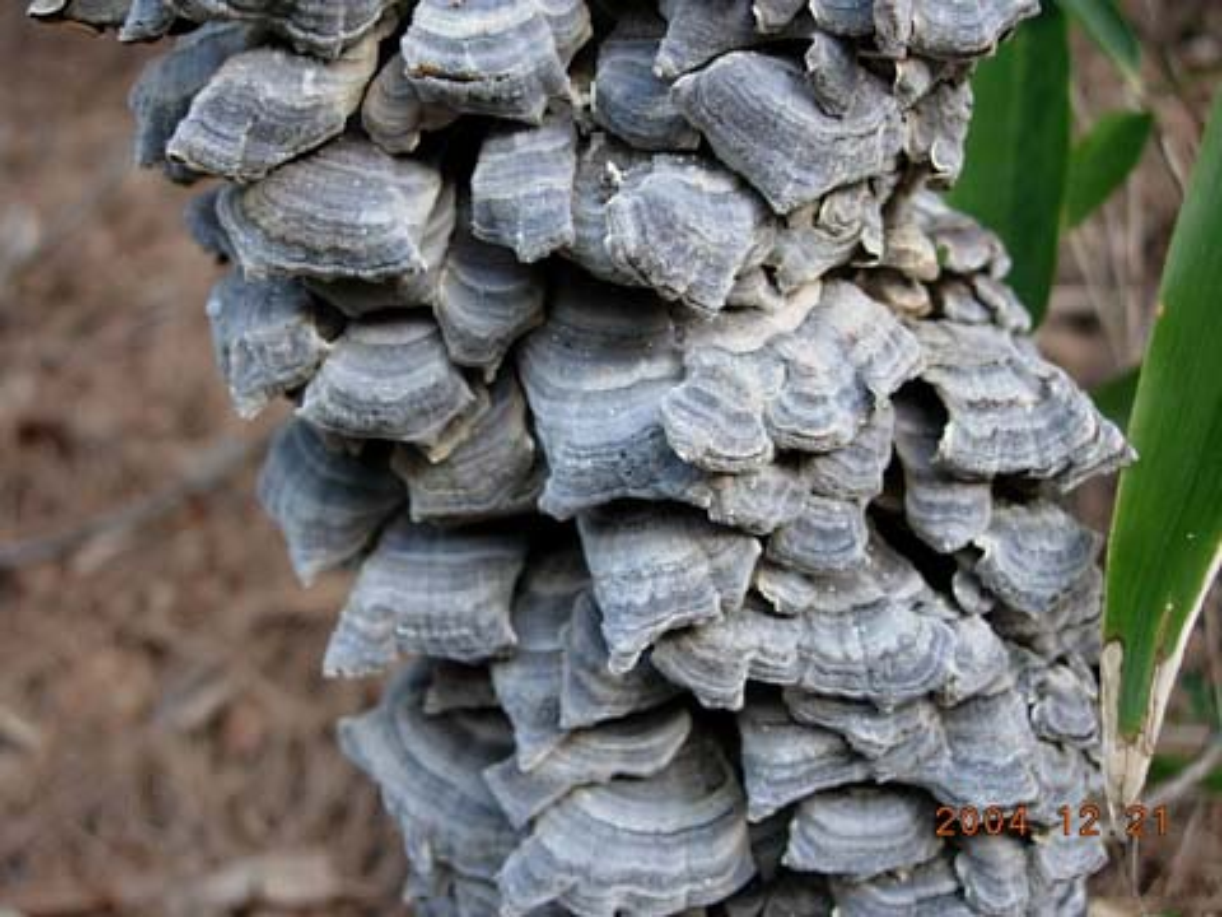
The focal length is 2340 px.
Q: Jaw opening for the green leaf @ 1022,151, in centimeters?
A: About 2.2 cm.
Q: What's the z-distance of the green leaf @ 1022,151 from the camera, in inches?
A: About 20.3 in.
